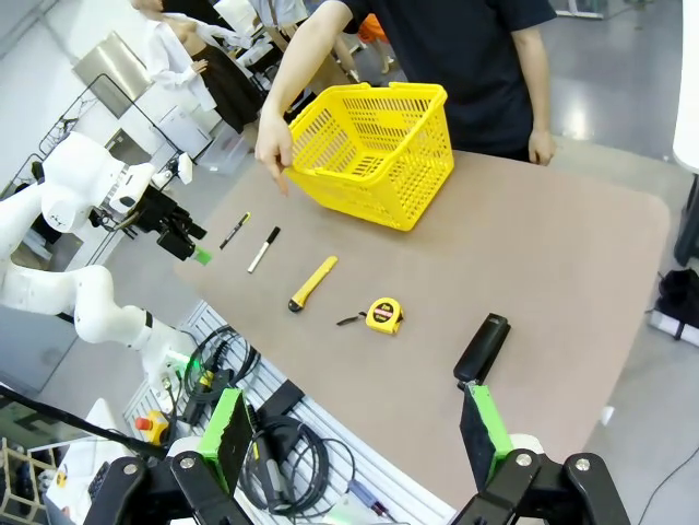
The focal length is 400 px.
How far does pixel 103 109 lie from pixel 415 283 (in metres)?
4.177

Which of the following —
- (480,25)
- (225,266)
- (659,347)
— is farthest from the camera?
(659,347)

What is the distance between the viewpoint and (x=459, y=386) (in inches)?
21.52

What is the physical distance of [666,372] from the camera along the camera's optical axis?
108.6 centimetres

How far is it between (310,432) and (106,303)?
0.593m

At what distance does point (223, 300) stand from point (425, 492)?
63.9cm

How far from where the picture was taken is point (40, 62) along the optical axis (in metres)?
2.691

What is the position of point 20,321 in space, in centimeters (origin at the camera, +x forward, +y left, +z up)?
(296.1, 328.1, -49.0)

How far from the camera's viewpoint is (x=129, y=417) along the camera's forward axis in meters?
1.113

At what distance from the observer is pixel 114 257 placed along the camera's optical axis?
3965mm

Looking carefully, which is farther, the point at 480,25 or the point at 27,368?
the point at 27,368

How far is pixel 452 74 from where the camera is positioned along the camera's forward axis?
0.805 meters

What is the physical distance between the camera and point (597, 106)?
1.827 meters

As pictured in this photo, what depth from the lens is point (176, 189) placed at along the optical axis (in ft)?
13.018

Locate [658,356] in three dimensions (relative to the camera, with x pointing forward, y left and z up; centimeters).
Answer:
(113.7, -114.9, -31.3)

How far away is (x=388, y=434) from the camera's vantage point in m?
0.567

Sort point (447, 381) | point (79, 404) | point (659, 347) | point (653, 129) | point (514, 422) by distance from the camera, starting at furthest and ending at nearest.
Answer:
1. point (79, 404)
2. point (653, 129)
3. point (659, 347)
4. point (447, 381)
5. point (514, 422)

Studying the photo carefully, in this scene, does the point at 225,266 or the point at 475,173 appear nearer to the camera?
the point at 475,173

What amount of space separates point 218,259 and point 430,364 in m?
0.690

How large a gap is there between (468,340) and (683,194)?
161.4 cm

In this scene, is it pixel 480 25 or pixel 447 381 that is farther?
pixel 480 25

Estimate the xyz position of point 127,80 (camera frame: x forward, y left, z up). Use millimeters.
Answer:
(3394, 2345, 2017)

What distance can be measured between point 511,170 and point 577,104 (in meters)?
1.737
